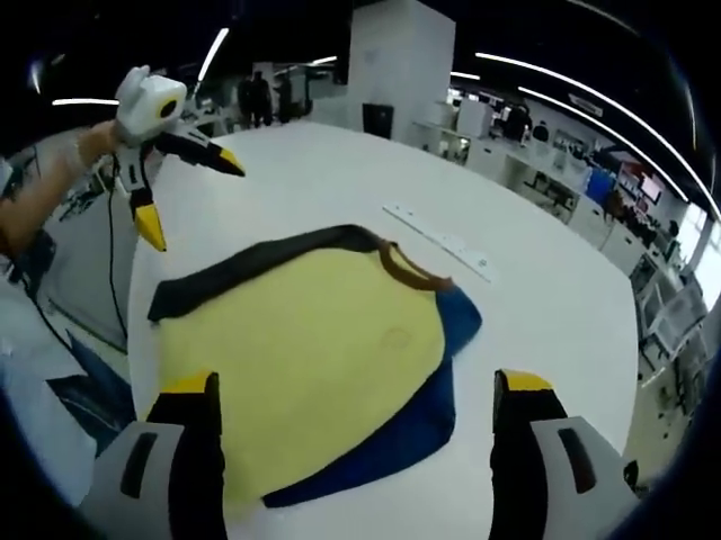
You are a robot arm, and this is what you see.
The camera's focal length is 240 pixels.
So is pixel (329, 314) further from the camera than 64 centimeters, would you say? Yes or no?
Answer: No.
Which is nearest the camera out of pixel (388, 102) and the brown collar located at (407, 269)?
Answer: brown collar located at (407, 269)
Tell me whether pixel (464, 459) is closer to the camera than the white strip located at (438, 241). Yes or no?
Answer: Yes.
